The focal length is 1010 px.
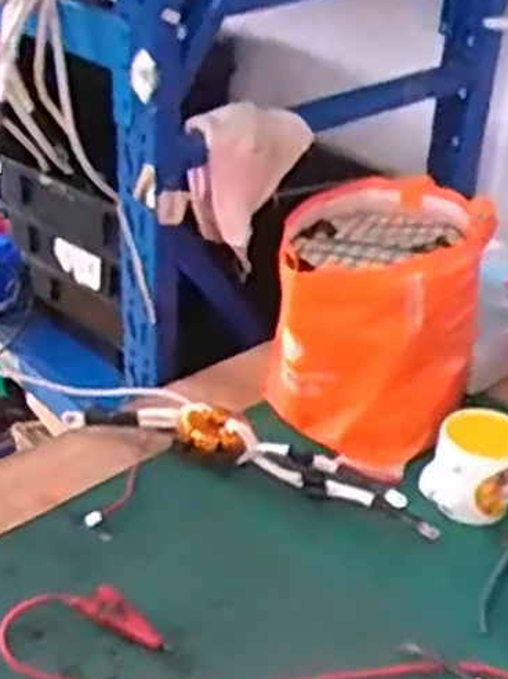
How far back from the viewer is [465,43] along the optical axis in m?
1.438

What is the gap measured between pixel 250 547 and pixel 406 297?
0.292 m

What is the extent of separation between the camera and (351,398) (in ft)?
3.530

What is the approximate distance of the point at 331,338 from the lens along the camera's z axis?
3.434ft

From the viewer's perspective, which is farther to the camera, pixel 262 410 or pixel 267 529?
pixel 262 410

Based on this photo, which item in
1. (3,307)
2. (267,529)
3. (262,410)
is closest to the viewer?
(267,529)

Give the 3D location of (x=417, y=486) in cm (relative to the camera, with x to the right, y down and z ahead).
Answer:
(16.1, 14.7, 101.6)

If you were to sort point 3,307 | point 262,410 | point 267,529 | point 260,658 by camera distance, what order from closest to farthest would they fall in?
1. point 260,658
2. point 267,529
3. point 262,410
4. point 3,307

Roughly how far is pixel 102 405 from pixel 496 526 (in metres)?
0.464

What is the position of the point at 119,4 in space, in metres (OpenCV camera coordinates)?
(-0.145, -0.357, 1.084)

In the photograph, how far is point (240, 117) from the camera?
1193mm

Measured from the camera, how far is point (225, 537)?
100.6 centimetres

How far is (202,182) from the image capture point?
1.192 metres

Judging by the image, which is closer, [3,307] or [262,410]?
[262,410]

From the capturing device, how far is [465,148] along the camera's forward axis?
4.904ft

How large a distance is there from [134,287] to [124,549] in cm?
35.4

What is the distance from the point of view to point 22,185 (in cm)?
147.5

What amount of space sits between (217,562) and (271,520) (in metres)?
0.078

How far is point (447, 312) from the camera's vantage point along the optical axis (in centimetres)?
107.0

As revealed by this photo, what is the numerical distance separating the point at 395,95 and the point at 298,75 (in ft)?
2.377

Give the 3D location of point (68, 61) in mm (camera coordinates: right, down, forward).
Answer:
(-215, -321, 1163)

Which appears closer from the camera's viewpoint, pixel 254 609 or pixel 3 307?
pixel 254 609

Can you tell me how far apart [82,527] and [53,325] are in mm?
685
